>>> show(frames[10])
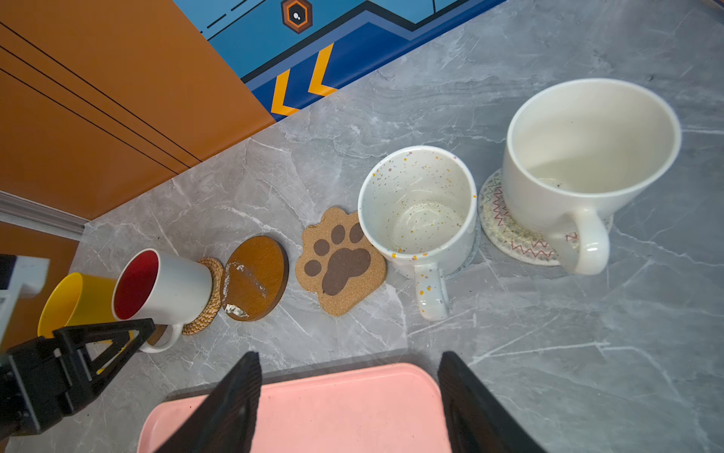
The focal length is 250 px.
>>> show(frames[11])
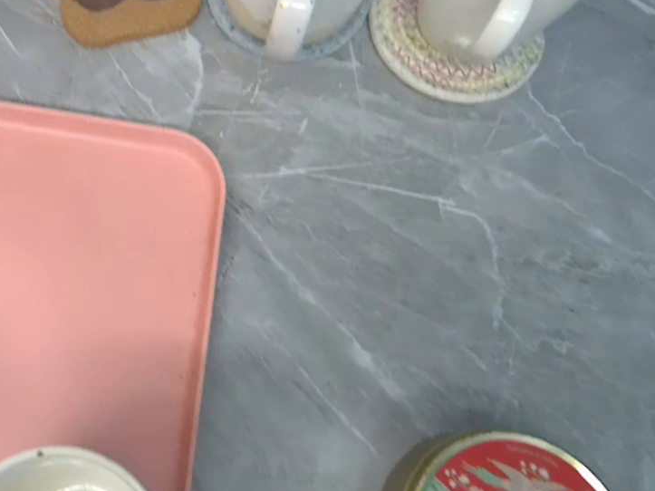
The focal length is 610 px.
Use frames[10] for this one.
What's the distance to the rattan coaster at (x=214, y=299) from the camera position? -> The depth is 36.5cm.
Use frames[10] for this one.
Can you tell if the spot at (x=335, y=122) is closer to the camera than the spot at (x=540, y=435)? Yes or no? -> No.
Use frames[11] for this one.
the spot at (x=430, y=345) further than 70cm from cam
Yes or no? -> No.
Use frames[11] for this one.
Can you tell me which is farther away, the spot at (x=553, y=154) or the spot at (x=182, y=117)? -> The spot at (x=553, y=154).
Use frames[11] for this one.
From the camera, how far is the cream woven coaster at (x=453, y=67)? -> About 40.7cm.
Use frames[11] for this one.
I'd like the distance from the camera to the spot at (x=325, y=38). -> Close to 37.7cm.
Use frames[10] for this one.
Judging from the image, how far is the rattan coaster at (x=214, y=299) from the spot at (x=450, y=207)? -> My estimate is 33.9cm.
